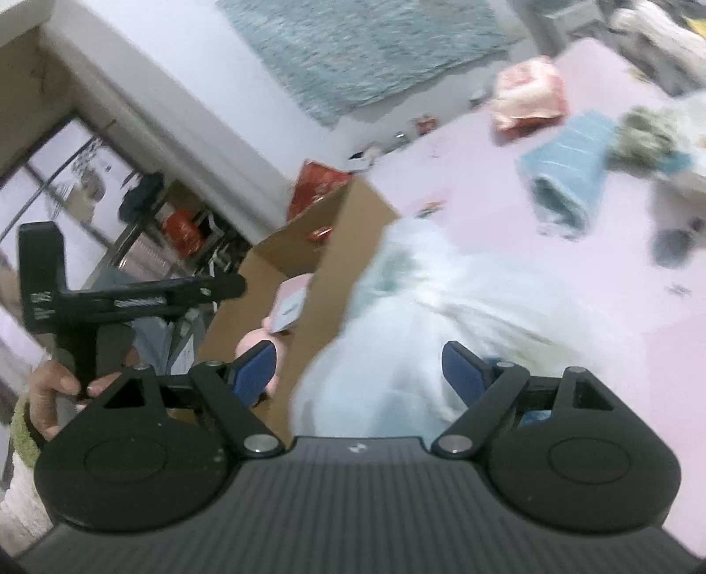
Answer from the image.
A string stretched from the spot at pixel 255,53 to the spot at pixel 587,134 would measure 2.08 metres.
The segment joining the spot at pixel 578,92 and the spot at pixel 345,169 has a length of 1.71 metres.
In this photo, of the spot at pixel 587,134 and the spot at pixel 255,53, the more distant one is the spot at pixel 255,53.
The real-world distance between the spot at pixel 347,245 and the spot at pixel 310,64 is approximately 1.79 metres.
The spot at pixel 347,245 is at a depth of 0.42 metres.
